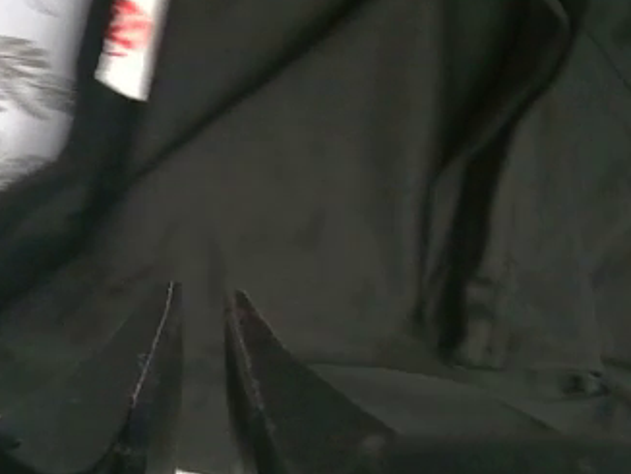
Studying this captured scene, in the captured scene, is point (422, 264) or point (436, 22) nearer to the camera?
point (436, 22)

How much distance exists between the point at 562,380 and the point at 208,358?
11.4 centimetres

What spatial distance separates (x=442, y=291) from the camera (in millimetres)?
241

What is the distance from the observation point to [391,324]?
9.57 inches

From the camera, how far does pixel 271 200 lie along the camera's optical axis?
219 mm

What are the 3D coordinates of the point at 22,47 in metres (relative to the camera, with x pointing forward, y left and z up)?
(0.195, 0.079, 0.051)

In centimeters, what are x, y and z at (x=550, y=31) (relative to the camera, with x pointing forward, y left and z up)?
(21.2, -6.2, 5.5)

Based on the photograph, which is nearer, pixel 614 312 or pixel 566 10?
pixel 566 10

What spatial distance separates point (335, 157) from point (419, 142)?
24 mm

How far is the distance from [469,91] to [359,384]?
0.318 ft

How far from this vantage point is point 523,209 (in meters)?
0.231

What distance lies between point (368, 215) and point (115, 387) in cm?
14.3

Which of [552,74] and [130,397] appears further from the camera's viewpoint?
[552,74]

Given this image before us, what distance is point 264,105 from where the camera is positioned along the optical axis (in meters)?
0.209

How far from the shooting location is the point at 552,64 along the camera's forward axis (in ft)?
0.702

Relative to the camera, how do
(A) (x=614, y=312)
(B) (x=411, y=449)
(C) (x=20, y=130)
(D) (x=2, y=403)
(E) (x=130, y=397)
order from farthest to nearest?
(A) (x=614, y=312), (D) (x=2, y=403), (C) (x=20, y=130), (E) (x=130, y=397), (B) (x=411, y=449)

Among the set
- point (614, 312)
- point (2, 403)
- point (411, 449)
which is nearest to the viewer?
point (411, 449)

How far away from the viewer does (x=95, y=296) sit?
219mm

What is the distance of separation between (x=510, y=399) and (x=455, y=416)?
0.019 metres

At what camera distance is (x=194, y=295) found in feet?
0.741

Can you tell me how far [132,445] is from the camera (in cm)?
7.8

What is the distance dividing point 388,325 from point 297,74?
0.279 ft

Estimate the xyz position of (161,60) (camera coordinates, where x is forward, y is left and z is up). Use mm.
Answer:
(201, 41, 48)
